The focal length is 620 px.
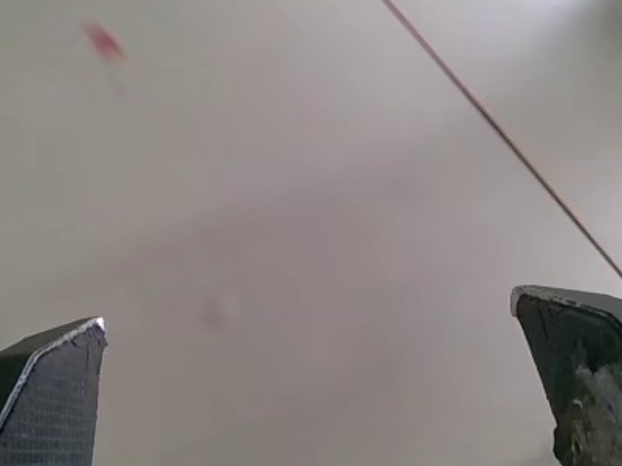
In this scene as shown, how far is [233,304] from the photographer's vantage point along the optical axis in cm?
19.5

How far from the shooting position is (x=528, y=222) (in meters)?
0.258

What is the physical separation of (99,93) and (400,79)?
0.420 ft

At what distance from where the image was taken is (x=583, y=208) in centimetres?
27.3

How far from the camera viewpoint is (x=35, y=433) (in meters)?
0.070

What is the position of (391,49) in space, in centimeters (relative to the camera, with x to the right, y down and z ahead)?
(3.5, -8.1, 28.6)

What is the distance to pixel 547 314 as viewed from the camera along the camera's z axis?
0.094m

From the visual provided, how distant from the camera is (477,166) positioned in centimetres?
26.6

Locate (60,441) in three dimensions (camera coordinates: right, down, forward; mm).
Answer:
(-33, 28, 77)

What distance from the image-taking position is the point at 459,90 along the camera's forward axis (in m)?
0.287

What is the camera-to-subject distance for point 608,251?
264 millimetres

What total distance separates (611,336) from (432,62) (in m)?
0.233

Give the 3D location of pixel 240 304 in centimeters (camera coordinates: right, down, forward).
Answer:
(-2.3, 2.3, 19.6)

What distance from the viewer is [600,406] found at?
78mm
